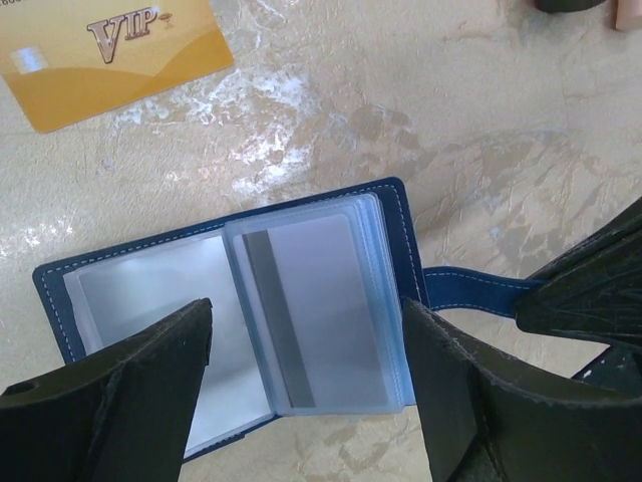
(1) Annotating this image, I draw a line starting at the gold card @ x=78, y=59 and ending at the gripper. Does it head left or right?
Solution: right
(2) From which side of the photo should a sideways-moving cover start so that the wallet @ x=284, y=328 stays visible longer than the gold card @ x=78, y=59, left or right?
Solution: left
